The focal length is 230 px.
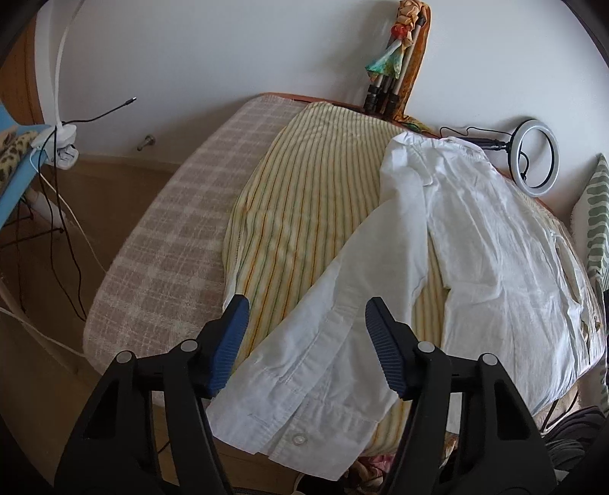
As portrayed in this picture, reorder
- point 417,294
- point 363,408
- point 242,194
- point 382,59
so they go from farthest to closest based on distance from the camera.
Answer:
point 382,59 > point 242,194 > point 417,294 > point 363,408

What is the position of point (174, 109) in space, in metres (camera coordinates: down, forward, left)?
(-0.420, 0.589, 0.421)

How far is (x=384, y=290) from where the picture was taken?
177 mm

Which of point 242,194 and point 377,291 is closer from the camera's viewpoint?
point 377,291

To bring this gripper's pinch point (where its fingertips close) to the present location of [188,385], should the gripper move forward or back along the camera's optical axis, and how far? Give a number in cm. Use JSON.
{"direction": "back", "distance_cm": 7.7}

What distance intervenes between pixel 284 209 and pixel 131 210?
0.73 m

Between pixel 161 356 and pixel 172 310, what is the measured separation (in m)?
0.11

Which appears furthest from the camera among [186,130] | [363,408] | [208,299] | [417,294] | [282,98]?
[186,130]

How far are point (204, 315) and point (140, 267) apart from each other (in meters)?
0.08

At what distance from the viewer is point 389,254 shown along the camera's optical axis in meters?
0.19

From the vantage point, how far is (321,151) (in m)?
0.33

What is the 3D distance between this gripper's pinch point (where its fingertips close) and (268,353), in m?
0.05

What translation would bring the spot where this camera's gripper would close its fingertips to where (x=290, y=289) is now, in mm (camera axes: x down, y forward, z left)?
(4, 53, 11)

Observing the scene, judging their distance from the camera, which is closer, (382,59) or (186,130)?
(382,59)

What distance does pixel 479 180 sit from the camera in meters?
0.37

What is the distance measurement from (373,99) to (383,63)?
9.6cm

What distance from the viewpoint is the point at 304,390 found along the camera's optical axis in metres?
0.13

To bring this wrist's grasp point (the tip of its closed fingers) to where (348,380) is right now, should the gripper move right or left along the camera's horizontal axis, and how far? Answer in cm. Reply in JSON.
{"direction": "right", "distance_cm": 3.0}

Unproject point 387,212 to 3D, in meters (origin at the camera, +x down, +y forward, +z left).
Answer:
(-0.027, 0.221, -0.081)

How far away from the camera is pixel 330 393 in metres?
0.14

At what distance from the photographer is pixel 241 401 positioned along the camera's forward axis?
120mm

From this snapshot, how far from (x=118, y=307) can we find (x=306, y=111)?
0.45 metres

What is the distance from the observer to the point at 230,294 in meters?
0.17

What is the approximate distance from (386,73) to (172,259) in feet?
1.76

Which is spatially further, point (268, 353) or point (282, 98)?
point (282, 98)

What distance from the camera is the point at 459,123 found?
49.1 cm

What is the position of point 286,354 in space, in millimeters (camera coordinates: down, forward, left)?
(78, 147, 13)
